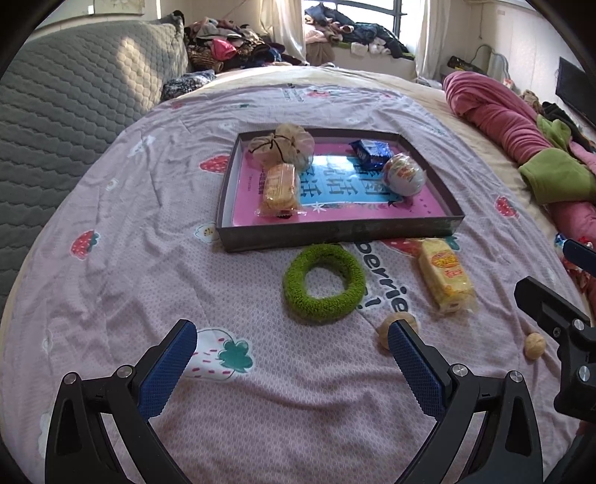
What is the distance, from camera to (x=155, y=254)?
22.9cm

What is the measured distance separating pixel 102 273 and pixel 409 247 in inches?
14.51

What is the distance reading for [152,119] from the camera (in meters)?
0.498

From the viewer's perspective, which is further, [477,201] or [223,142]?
[223,142]

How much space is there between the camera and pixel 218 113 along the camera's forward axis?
1.560 ft

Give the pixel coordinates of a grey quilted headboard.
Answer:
[56,112]

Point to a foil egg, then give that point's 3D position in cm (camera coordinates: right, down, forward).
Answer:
(404, 174), at (14.0, -10.3, 25.7)

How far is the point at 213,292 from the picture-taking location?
204 millimetres

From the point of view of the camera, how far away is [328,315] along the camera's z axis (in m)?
0.179

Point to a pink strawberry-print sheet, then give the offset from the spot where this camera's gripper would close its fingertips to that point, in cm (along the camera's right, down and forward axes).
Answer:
(112, 298), offset (-19.8, 1.2, 5.9)

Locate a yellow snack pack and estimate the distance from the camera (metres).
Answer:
(445,276), 0.182 metres

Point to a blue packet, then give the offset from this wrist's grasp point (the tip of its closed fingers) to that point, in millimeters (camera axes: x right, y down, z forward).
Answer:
(371, 151), offset (120, -197, 190)

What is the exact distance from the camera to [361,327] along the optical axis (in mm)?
184

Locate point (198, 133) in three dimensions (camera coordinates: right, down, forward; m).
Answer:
(-0.206, -0.260, 0.413)

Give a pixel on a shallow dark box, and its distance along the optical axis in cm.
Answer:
(335, 234), 24.0 cm

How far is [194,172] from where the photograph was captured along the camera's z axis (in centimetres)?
32.7

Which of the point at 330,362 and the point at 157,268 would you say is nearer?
the point at 330,362

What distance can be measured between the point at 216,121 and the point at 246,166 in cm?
22.5

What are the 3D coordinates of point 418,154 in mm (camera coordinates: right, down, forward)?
(210, -171, 323)

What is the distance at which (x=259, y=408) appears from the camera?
14.2 centimetres

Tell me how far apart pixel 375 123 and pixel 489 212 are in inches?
12.14

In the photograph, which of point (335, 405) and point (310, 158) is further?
point (310, 158)

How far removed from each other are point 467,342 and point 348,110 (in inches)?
21.16
